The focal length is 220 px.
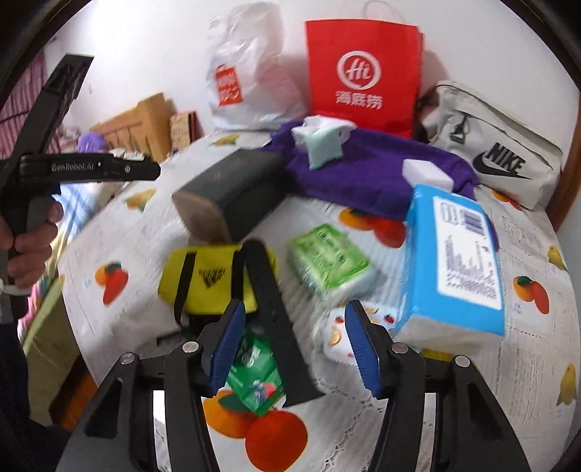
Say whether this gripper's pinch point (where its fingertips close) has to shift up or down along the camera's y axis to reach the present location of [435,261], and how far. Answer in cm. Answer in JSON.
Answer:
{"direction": "up", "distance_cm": 2.6}

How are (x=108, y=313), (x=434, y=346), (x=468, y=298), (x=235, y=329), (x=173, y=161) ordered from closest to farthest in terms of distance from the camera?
(x=235, y=329), (x=468, y=298), (x=434, y=346), (x=108, y=313), (x=173, y=161)

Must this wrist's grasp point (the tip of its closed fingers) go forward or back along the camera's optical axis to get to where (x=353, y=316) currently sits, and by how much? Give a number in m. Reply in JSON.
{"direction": "back", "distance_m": 0.029}

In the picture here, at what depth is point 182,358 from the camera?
0.211 ft

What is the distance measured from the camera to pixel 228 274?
181 millimetres

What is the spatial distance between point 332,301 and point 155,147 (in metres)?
1.053

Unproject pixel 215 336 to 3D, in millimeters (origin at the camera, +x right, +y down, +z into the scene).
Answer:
(-31, 35, 80)

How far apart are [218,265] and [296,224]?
10.8 cm

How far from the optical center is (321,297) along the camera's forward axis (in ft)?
0.587

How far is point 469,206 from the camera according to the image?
18.0cm

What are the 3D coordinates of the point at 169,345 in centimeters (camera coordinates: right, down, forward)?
(-11.5, 9.0, 16.6)

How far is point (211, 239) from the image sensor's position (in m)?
0.233

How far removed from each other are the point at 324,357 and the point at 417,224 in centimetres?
13.4

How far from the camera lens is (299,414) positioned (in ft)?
0.422

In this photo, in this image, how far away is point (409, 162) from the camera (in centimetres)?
28.9

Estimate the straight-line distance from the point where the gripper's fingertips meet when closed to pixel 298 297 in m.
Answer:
0.068

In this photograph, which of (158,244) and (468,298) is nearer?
(468,298)

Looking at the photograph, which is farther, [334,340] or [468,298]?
[334,340]

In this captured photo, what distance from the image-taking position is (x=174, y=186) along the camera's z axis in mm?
345

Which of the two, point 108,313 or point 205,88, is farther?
point 205,88

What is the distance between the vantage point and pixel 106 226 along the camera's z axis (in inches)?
11.35

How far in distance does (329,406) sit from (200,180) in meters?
0.248

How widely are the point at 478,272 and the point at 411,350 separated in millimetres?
118

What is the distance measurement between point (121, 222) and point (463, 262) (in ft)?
1.490

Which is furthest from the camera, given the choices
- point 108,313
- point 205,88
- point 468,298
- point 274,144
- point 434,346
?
point 205,88

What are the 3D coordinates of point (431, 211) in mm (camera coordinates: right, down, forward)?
(126, -33, 177)

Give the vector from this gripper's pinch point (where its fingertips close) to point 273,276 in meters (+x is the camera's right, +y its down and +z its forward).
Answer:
(-0.017, -0.014, 0.041)
